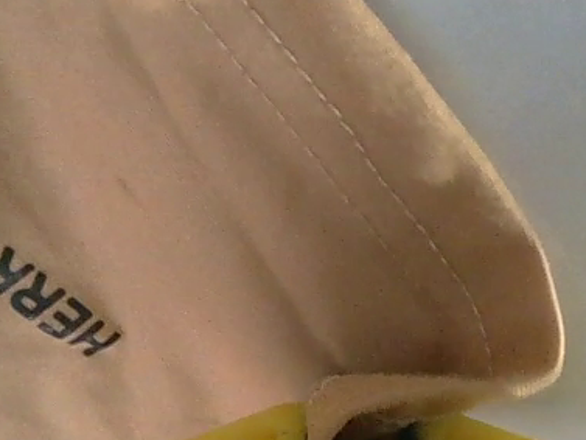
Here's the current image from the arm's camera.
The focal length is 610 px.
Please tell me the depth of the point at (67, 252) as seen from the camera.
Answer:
0.095 m
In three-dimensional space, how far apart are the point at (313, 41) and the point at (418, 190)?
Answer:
0.021 m
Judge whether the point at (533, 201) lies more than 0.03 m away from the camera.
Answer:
Yes
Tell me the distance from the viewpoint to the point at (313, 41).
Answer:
0.067 m
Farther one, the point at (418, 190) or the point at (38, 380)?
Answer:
The point at (38, 380)
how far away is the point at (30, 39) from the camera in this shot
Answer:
0.079 m
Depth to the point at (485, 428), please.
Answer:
0.078 m
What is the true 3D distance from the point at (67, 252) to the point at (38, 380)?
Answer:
0.030 m
